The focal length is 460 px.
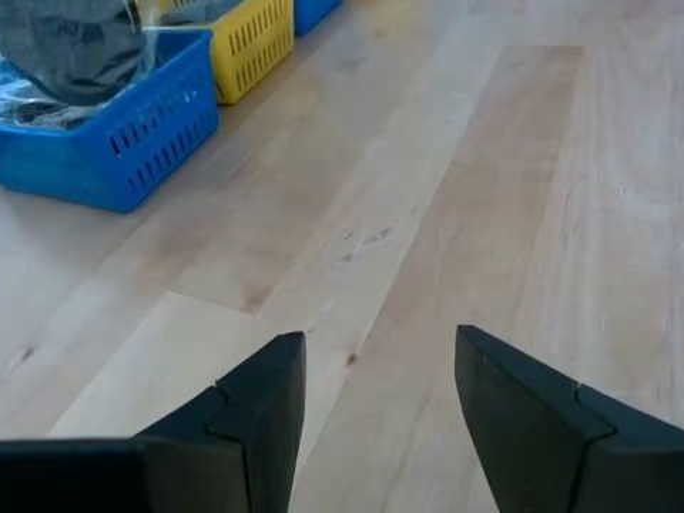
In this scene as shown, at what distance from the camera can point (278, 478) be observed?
0.258 ft

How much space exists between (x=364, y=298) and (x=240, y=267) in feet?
0.20

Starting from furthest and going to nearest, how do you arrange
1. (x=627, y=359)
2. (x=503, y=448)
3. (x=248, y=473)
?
1. (x=627, y=359)
2. (x=503, y=448)
3. (x=248, y=473)

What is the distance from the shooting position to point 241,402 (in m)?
0.07

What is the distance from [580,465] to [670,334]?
4.55 inches

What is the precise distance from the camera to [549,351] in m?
0.15

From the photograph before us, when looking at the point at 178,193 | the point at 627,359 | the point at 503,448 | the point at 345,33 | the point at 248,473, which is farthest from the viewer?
the point at 345,33

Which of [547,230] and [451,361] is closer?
[451,361]

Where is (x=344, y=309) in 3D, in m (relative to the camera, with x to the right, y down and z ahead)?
(0.001, 0.021, 0.178)

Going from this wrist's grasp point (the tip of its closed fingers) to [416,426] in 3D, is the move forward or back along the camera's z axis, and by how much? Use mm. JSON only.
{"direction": "forward", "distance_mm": 32}

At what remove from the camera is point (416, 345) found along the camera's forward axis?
0.16 m

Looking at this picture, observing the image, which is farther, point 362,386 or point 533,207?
point 533,207

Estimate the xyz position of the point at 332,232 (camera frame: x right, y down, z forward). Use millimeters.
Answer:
(-4, -11, 210)

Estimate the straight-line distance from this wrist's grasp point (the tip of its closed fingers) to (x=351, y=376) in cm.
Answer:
5.3

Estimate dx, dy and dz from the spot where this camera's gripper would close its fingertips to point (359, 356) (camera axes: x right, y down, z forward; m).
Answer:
(-0.002, 0.015, 0.053)

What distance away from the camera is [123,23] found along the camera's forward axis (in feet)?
0.74

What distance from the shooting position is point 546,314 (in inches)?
6.36

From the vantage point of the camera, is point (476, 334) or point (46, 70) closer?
point (476, 334)

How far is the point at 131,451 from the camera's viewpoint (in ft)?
0.12

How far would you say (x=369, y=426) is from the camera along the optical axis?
0.14m

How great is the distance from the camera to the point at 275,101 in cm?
31.3

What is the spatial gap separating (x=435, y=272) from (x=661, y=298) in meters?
0.08

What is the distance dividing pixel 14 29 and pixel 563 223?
0.888ft

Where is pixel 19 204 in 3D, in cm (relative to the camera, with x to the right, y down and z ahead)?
(-19.8, -3.2, 27.7)

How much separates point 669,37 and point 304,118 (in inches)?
8.92

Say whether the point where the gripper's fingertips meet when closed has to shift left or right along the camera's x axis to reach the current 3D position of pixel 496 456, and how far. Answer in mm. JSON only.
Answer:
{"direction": "right", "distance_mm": 20}

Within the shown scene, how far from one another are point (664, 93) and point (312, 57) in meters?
0.23
